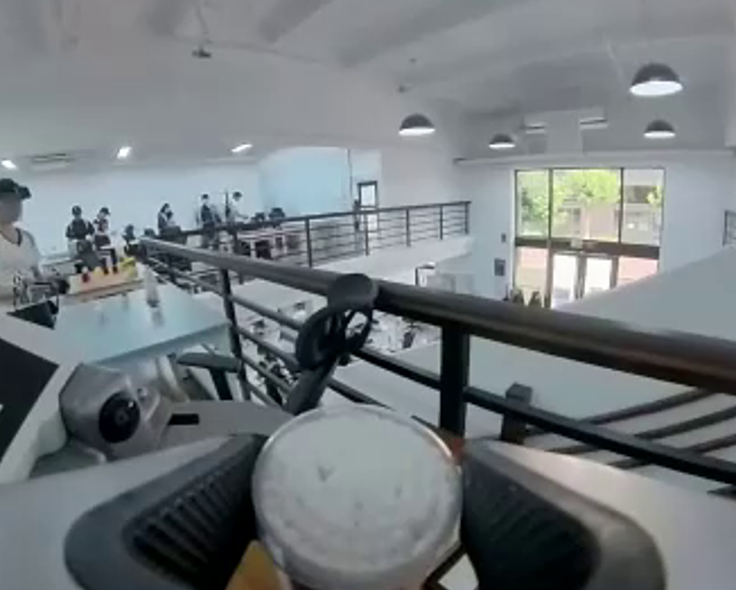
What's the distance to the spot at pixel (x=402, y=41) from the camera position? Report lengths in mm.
Measured from the camera, the spot at pixel (x=402, y=41) is 4145 millimetres away.
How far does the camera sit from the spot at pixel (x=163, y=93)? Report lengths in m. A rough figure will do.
The camera sees the spot at pixel (x=163, y=93) at a depth of 3.88 metres.
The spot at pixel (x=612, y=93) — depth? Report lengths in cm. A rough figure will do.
The spot at pixel (x=612, y=93) lies at roughly 475 centimetres from the camera.
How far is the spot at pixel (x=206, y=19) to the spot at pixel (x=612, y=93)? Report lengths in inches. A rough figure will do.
The vector from the spot at pixel (x=206, y=19) to the spot at pixel (x=612, y=93) has a length of 259 inches.
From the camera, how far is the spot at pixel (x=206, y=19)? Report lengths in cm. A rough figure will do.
The z-distance from the camera to the spot at pixel (x=206, y=19) is 325 centimetres.
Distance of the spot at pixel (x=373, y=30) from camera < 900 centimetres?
yep
